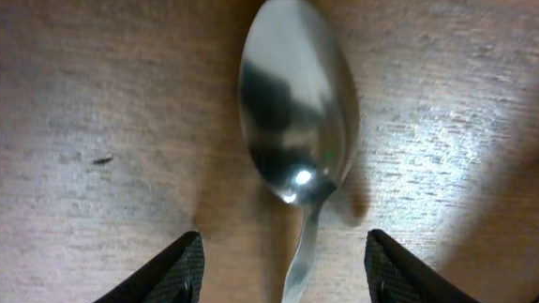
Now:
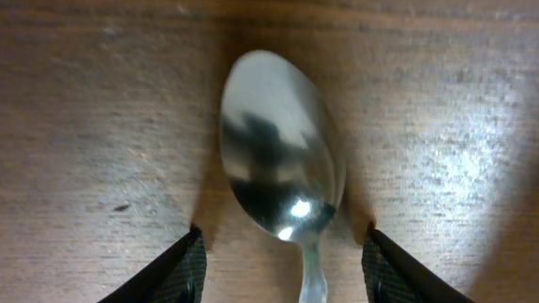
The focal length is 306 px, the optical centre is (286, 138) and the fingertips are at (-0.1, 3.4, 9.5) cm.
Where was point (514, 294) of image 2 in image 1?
[479, 274]
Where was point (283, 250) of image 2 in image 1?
[273, 219]
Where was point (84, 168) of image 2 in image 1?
[63, 111]
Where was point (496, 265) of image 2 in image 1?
[470, 246]
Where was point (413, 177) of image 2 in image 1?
[415, 154]
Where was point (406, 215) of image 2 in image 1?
[400, 191]
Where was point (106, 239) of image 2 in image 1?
[79, 196]
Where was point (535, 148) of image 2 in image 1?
[532, 135]
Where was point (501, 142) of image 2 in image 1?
[503, 125]
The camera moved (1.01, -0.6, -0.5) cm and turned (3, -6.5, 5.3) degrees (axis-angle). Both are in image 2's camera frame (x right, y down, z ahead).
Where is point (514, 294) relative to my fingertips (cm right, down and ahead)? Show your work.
Match in image 1: (479, 274)
Lens distortion: small
Corrected for the turn = (479, 274) rotated by (-3, 6.5, -5.3) degrees = (552, 284)
Parallax in x = 552 - 514 = 38 px
Pixels from centre = 552 - 286 = 266 px
Depth = (focal length * move right - pixels from centre * move ahead) / parallax = (306 * 1.01 - 266 * (-0.5)) / 38 = (309.06 - (-133)) / 38 = 442.06 / 38 = 11.6 cm
Right of the camera ≈ 8.8 cm
Down from the camera ≈ 6.0 cm
Offset = (right, down, depth) - fingertips = (8.8, 6.0, 11.6) - (-0.1, 3.4, 9.5) = (8.9, 2.6, 2.1) cm
Between the fingers? no
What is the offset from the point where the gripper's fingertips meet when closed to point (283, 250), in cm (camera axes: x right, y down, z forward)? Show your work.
Match in image 1: (273, 219)
Lens distortion: small
Corrected for the turn = (273, 219) rotated by (-3, 6.5, -5.3) degrees = (316, 236)
Parallax in x = 316 - 283 = 33 px
Pixels from centre = 316 - 286 = 30 px
Depth = (focal length * move right - pixels from centre * move ahead) / parallax = (306 * 1.01 - 30 * (-0.5)) / 33 = (309.06 - (-15)) / 33 = 324.06 / 33 = 9.8 cm
Right of the camera = (x - centre x) * depth / focal length = (283 - 286) * 9.8 / 306 = -0.1 cm
Down from the camera = (y - centre y) * depth / focal length = (250 - 138) * 9.8 / 306 = 3.6 cm
Offset = (right, down, depth) - fingertips = (-0.1, 3.6, 9.8) - (-0.1, 3.4, 9.5) = (0.0, 0.2, 0.3) cm
Between the fingers? yes
